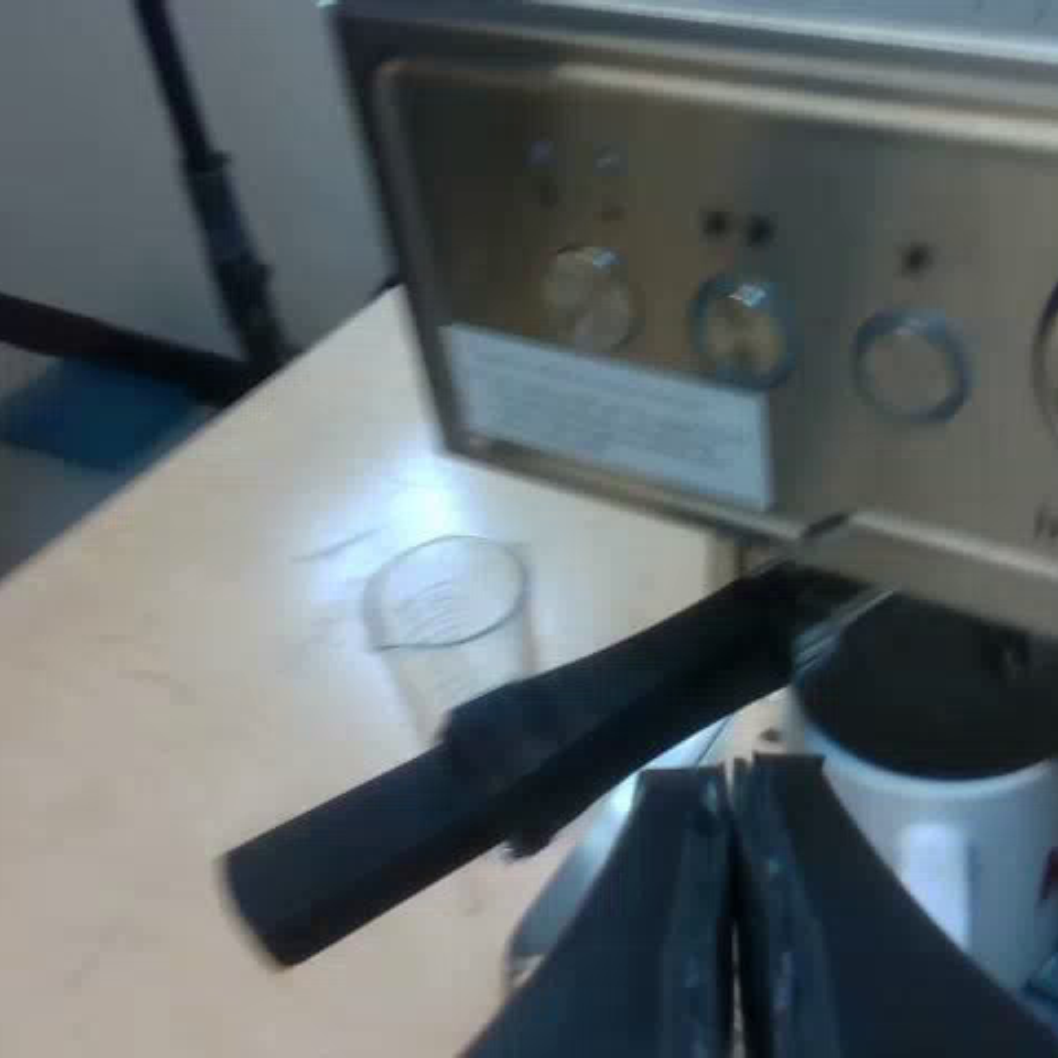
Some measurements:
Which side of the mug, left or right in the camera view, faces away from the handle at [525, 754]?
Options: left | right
right
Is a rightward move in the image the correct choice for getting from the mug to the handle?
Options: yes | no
no
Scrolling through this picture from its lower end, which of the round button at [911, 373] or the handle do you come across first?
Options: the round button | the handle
the handle
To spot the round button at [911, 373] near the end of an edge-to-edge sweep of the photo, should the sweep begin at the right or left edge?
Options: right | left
left
